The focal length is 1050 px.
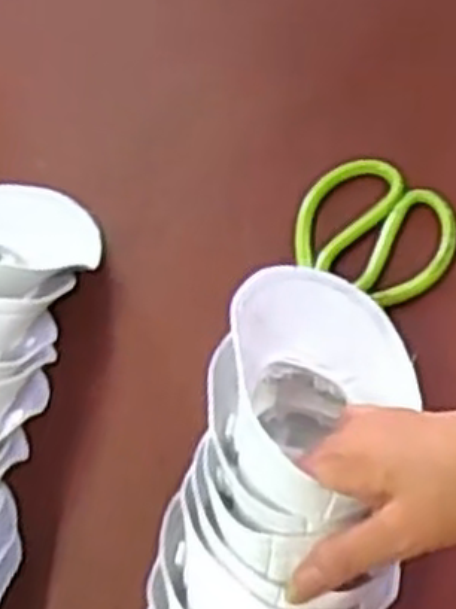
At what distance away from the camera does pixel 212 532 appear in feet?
1.821

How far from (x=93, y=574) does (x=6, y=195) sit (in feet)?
0.835

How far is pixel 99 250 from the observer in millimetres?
689

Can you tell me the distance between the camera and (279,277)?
0.623 m

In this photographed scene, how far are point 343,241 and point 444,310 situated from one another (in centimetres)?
8.3

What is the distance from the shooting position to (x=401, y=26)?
76.3cm

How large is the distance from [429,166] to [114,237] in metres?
0.220

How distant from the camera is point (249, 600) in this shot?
1.744 feet

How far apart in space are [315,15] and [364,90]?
0.076 meters

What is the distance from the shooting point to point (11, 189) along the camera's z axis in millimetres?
726

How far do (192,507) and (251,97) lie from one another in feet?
1.004

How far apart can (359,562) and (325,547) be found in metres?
0.018

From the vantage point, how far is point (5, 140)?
0.746m

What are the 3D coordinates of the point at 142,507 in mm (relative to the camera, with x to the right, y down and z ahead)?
(-54, 125, 679)

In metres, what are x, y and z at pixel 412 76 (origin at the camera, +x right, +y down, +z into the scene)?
(0.132, -0.164, 0.743)

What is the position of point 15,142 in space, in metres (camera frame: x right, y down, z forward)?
(-0.152, -0.116, 0.745)

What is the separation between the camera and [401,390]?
62.8cm

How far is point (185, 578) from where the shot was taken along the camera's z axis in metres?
0.559
